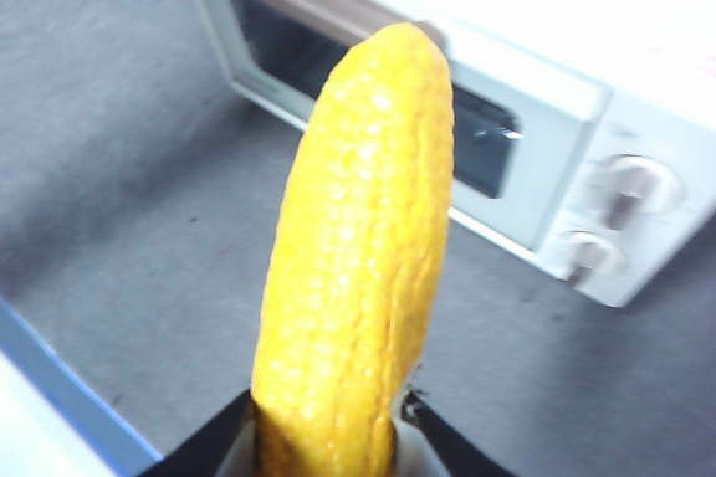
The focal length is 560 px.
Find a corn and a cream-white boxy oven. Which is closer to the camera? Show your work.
Corn: pixel (358, 254), depth ≈ 10.7 cm
Cream-white boxy oven: pixel (584, 102), depth ≈ 25.2 cm
Depths: 10.7 < 25.2
Closer to the camera: corn
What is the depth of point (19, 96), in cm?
55.9
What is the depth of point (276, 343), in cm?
11.4
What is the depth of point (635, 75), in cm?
23.2
